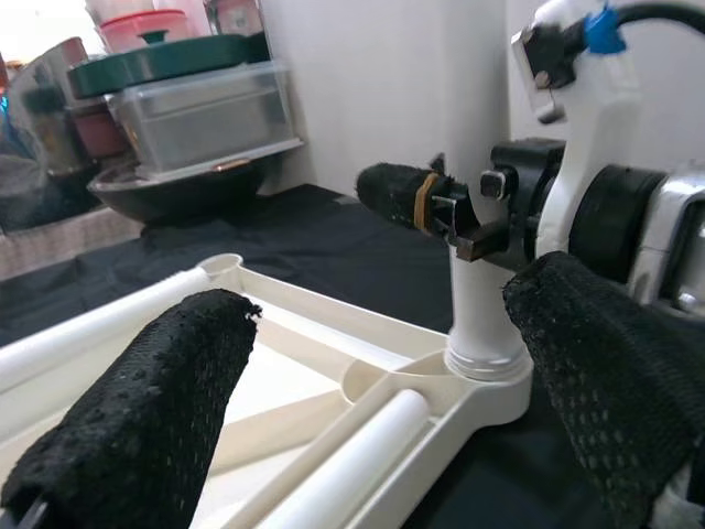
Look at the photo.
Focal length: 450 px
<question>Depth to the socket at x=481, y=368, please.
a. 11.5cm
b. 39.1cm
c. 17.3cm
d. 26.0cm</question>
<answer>d</answer>
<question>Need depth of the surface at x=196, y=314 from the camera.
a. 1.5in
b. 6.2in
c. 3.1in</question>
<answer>c</answer>
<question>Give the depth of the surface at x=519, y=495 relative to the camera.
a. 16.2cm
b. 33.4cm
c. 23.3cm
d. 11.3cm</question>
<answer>c</answer>
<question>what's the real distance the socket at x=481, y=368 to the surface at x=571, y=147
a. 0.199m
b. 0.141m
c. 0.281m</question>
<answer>b</answer>
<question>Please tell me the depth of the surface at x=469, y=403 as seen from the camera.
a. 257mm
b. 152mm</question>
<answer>a</answer>
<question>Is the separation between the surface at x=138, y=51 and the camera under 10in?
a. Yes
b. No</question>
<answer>b</answer>
